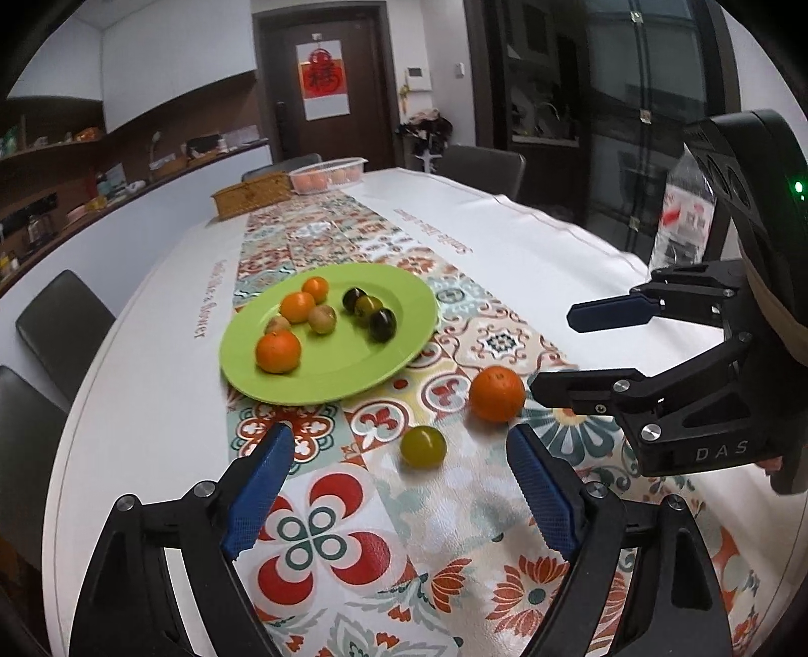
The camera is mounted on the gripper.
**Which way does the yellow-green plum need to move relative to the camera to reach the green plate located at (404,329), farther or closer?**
Farther.

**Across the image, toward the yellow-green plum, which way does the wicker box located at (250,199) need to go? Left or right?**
Right.

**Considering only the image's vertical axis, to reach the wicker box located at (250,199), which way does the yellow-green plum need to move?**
Up.

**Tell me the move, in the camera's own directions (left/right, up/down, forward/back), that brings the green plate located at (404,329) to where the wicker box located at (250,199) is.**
0.480 meters left / 0.446 meters up / 0.554 meters forward.

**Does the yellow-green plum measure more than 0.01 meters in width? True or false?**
True.

